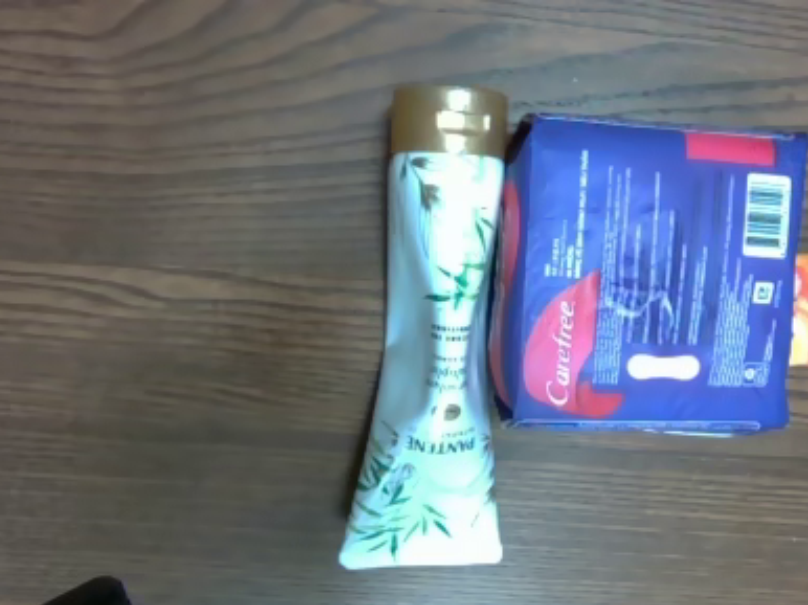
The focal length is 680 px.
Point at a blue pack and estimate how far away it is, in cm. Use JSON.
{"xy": [649, 273], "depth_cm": 26.7}
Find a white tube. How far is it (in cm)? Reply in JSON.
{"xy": [430, 359], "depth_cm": 28.0}
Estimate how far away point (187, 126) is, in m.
0.296
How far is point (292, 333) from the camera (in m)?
0.314
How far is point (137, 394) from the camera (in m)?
0.311
